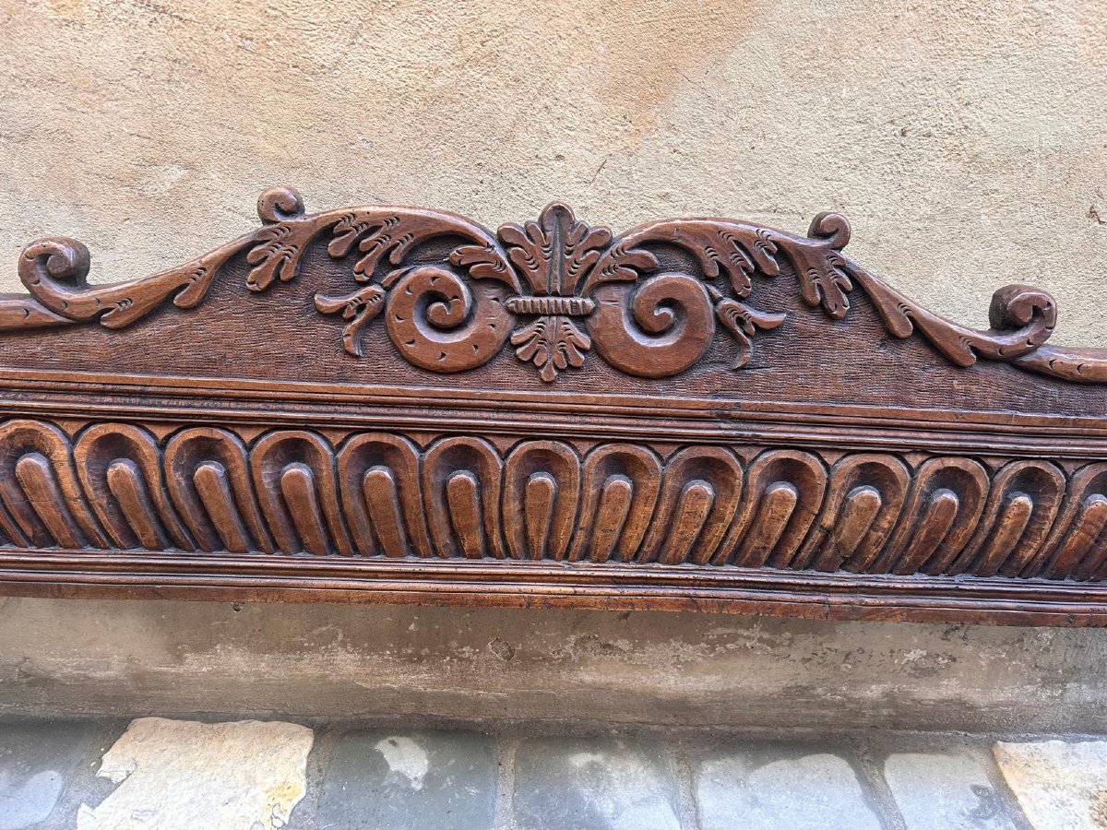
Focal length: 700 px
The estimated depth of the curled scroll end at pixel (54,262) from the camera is 21 in.
